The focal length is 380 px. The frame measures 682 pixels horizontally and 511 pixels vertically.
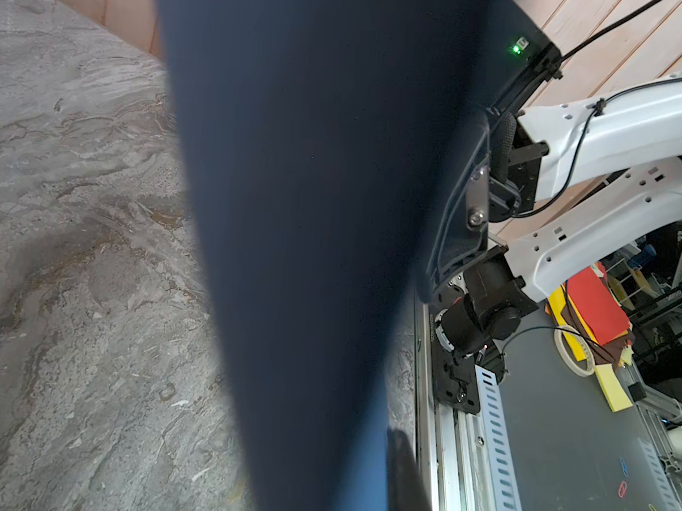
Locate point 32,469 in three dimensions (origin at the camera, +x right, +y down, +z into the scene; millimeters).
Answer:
(-195, 127, 278)

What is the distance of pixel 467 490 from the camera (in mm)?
409

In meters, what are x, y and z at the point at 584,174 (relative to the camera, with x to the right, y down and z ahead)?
(0.201, -0.063, 0.289)

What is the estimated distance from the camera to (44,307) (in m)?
0.335

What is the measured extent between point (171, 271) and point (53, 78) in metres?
0.274

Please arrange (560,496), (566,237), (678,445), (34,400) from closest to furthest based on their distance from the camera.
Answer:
(34,400)
(566,237)
(560,496)
(678,445)

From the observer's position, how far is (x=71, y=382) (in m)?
0.313

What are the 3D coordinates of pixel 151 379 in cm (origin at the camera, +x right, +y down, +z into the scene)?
(-15.1, 9.3, 33.8)

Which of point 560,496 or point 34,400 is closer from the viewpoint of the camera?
point 34,400

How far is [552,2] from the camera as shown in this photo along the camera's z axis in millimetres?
510

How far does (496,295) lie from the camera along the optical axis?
0.444 m

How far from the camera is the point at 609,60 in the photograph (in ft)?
1.777

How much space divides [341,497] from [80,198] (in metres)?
0.376

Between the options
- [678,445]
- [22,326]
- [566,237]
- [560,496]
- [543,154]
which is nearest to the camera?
[543,154]

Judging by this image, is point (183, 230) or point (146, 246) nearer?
point (146, 246)

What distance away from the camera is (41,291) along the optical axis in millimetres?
340

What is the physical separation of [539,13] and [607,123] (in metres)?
0.354

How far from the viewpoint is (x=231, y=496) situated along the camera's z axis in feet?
1.033

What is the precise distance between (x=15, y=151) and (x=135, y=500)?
32.3cm

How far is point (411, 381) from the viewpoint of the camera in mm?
460

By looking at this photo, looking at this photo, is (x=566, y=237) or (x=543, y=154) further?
(x=566, y=237)

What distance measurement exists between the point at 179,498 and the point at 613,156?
1.361ft

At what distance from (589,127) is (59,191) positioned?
48.0 centimetres
